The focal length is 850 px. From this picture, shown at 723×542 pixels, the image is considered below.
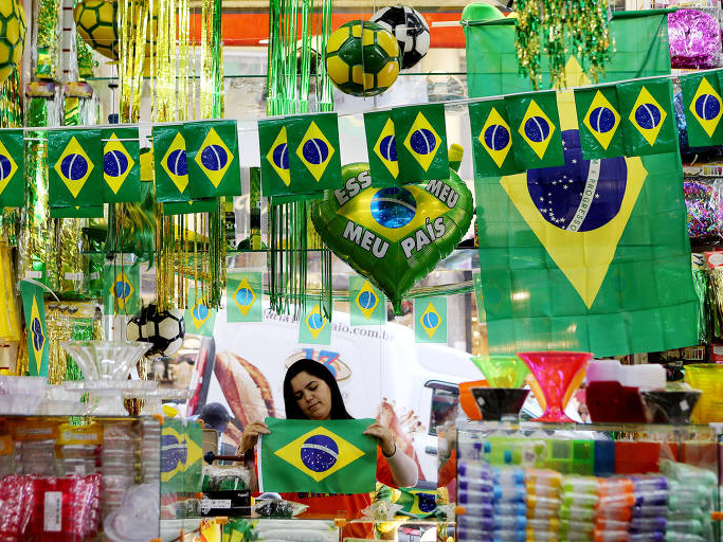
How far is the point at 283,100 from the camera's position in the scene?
13.5ft

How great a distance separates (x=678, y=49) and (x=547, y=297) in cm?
161

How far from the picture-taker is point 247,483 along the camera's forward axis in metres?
3.53

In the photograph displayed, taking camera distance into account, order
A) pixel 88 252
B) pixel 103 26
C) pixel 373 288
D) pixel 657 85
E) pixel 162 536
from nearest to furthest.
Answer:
pixel 162 536, pixel 657 85, pixel 103 26, pixel 88 252, pixel 373 288

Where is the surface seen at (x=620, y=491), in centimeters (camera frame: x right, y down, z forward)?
(63, 53, 205)

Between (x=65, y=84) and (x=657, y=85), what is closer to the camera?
(x=657, y=85)

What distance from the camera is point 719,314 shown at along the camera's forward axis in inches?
181

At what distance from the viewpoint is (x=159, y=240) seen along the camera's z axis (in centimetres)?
449

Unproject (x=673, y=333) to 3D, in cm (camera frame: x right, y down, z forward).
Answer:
(165, 33, 448)

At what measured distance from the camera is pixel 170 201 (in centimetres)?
353

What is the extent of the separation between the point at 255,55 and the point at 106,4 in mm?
1905

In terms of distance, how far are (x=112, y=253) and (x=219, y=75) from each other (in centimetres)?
136

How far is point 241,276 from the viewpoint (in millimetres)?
6111

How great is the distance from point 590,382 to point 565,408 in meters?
0.11

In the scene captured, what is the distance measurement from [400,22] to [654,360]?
243 cm

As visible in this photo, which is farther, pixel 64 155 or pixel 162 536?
pixel 64 155

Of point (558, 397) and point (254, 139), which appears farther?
point (254, 139)

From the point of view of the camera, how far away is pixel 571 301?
15.0 ft

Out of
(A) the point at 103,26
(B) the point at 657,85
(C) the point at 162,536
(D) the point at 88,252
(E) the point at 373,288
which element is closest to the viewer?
(C) the point at 162,536

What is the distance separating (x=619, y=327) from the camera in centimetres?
453

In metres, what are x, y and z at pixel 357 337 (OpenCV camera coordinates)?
(-0.04, 0.57, 7.31)

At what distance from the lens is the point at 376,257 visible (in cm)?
394

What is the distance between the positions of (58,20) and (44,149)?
840 mm
